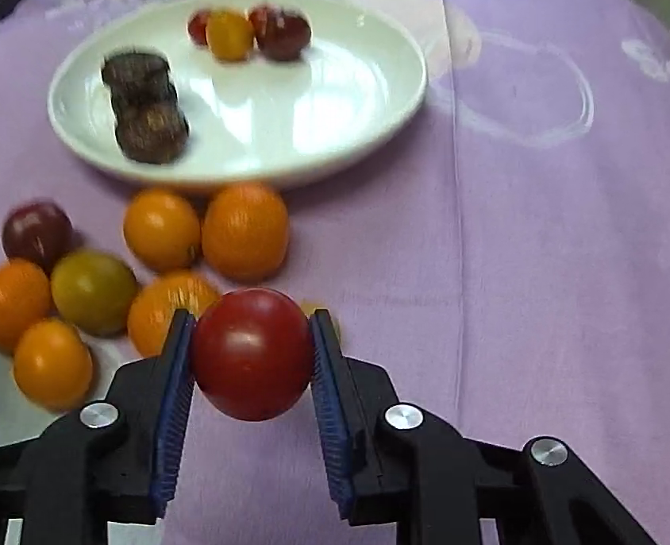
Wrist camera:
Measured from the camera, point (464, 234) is 25.3 cm away.
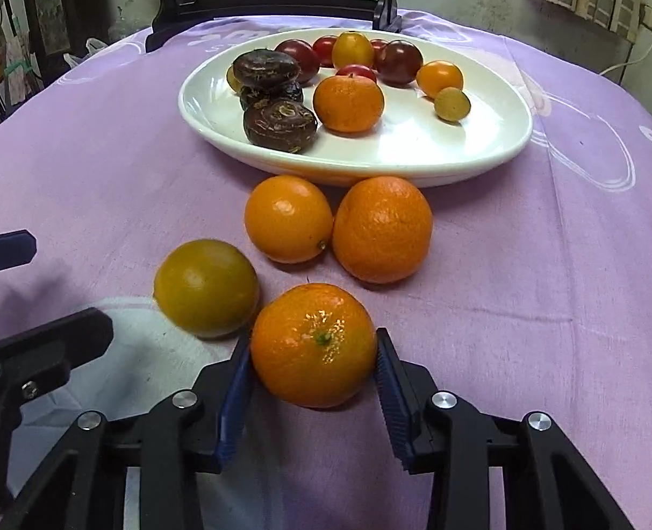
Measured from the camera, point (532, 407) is 11.0 cm away.
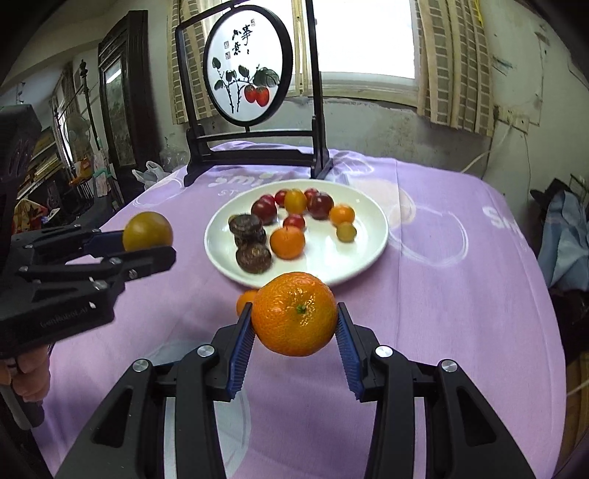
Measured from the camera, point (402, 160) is 93.2 cm away.
